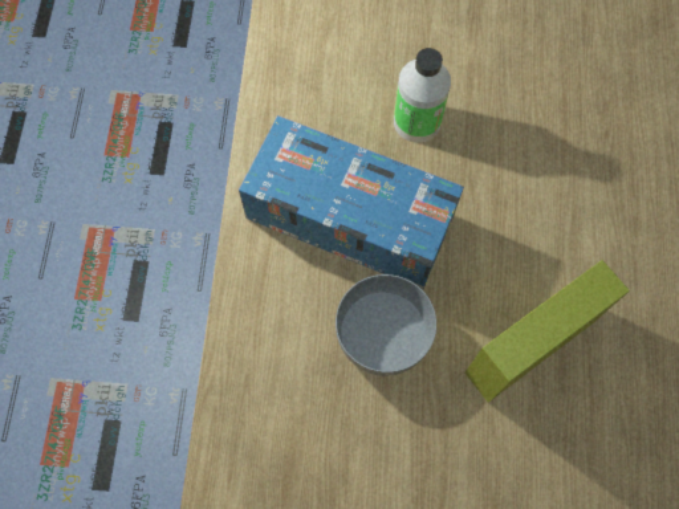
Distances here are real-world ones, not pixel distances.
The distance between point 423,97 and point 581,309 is 29.8 centimetres.
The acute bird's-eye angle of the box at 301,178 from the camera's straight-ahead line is 68°.
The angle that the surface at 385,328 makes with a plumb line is 90°.
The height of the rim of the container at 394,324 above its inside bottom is 4.4 centimetres.
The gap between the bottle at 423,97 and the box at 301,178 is 7.3 centimetres.
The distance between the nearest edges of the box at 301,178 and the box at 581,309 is 10.5 centimetres.
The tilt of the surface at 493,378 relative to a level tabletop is 90°.
